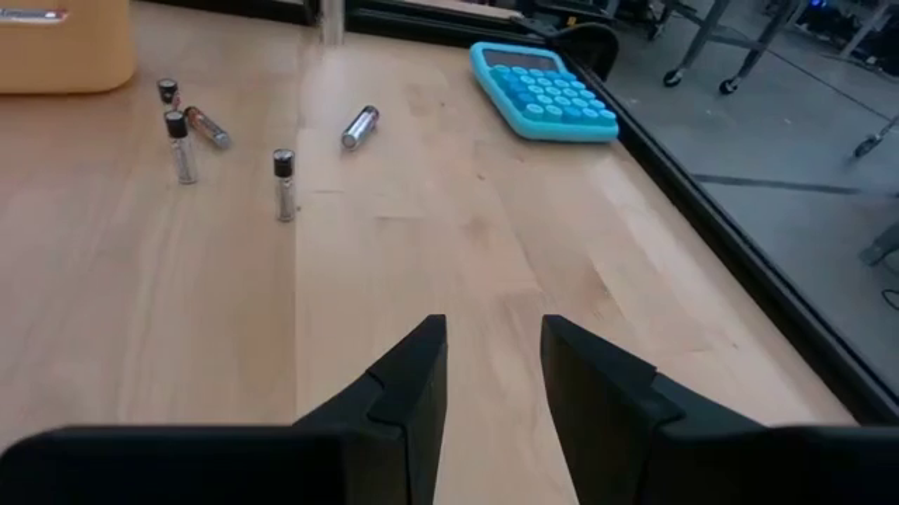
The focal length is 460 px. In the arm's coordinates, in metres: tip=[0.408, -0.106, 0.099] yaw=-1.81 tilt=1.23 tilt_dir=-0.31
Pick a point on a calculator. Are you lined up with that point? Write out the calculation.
Calculator: at (548, 104)
Spot straight below the gripper: (423, 500)
Gap right in the image ≈ 0.089 m
Gap up in the image ≈ 0.325 m
Image right, in the arm's axes = (cos(yaw), sin(yaw)) = (cos(-1.81), sin(-1.81)) = (-0.237, -0.972)
Image up, in the arm's axes = (-sin(yaw), cos(yaw)) = (0.972, -0.237)
Move = gap right · image right + gap up · image up = 0.089 · (-0.237, -0.972) + 0.325 · (0.972, -0.237) = (0.295, -0.164) m
Goal = tip + move = (0.408, -0.106) + (0.295, -0.164) = (0.703, -0.270) m
Length of the move = √(0.295² + (-0.164)²) = 0.338 m
Lined up (within 0.02 m)? 0.338 ≥ 0.02, so no
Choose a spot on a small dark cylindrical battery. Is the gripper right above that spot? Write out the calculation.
Small dark cylindrical battery: at (363, 124)
Spot straight below the gripper: (423, 500)
Gap right in the image ≈ -0.064 m
Gap up in the image ≈ 0.253 m
Image right, in the arm's axes = (cos(yaw), sin(yaw)) = (cos(-1.81), sin(-1.81)) = (-0.237, -0.972)
Image up, in the arm's axes = (-sin(yaw), cos(yaw)) = (0.972, -0.237)
Move = gap right · image right + gap up · image up = -0.064 · (-0.237, -0.972) + 0.253 · (0.972, -0.237) = (0.261, 0.002) m
Goal = tip + move = (0.408, -0.106) + (0.261, 0.002) = (0.669, -0.104) m
Length of the move = √(0.261² + 0.002²) = 0.261 m
Lined up (within 0.02 m)? 0.261 ≥ 0.02, so no
